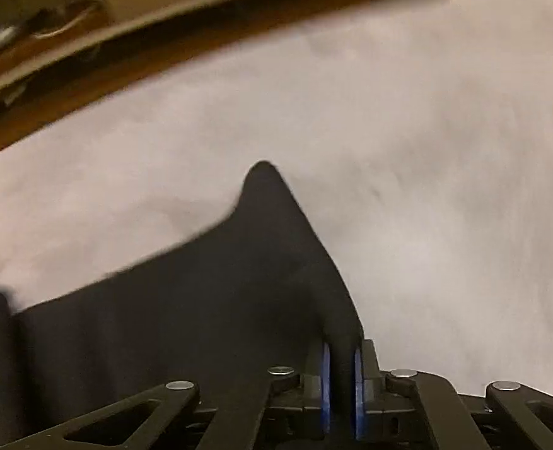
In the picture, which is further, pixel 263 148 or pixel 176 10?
pixel 176 10

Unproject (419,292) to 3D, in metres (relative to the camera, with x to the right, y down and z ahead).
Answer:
(0.081, 0.038, 0.259)

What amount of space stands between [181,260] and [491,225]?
19.3cm

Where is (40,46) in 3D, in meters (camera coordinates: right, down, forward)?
(-0.781, -0.577, 1.323)

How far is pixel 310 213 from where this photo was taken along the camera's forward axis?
1.011 ft

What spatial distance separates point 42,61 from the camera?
4.364ft

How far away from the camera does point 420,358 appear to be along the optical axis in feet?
0.76

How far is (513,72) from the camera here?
1.306ft

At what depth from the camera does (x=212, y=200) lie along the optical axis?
0.33 metres

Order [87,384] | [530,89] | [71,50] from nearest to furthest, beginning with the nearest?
[87,384], [530,89], [71,50]

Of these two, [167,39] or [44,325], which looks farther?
[167,39]

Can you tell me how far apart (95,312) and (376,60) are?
0.33 meters

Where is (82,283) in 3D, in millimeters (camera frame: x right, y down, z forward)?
(-131, 37, 297)

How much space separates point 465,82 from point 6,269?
0.41 metres

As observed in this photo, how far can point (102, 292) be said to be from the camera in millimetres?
261

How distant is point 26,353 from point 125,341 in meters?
0.07

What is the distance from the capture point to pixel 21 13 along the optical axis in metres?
1.42

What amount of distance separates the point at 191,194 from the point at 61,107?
4.379 ft

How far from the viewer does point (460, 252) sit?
10.68 inches

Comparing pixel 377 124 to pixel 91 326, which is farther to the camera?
pixel 377 124

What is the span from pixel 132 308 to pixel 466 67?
0.36 m

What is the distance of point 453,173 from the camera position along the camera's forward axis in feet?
1.04

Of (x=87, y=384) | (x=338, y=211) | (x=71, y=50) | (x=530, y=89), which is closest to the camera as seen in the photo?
(x=87, y=384)
